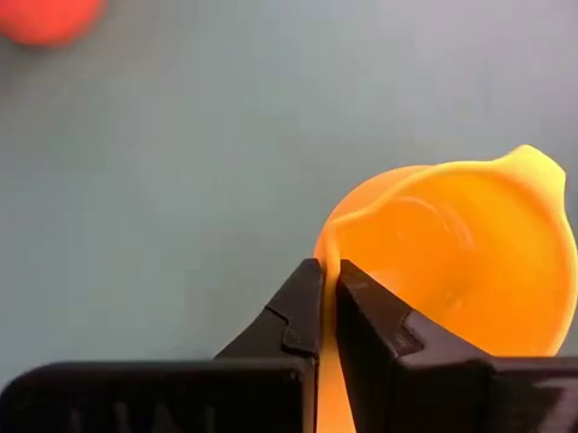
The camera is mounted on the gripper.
The yellow cup at <463, 265> or pixel <158, 196>, which one's closer? -> yellow cup at <463, 265>
How far away does pixel <502, 66> sit from the point where this was shot? (Unit: cm) Just the number. -> 24.0
Tell me the distance from the camera to pixel <538, 215>. (Unit: cm) Just the number. -> 12.0
What's the range from the camera to pixel <397, 87>? (Unit: cm) Just the number. -> 24.3
From pixel <55, 89>, how far is the yellow cup at <463, 265>? (Unit: cm) Just the number. -> 26.7
How far from the camera would you say pixel <479, 19> is? (Unit: cm) Just the number. -> 24.7
